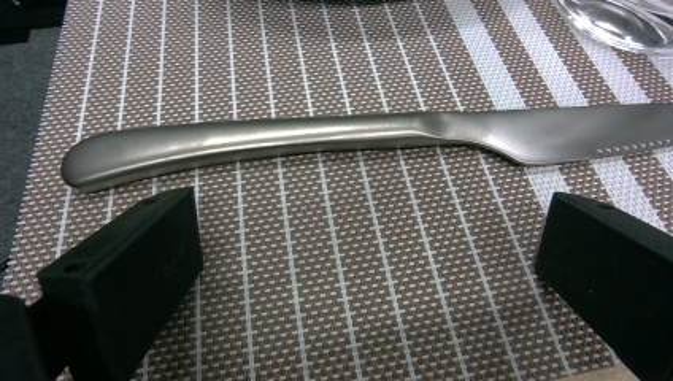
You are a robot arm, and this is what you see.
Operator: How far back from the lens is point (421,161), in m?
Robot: 0.110m
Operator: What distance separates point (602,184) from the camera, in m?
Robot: 0.107m
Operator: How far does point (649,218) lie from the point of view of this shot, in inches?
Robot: 4.0in
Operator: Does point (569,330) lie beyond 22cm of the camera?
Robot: nope
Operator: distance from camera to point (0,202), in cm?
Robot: 65.8cm
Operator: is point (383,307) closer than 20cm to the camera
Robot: yep
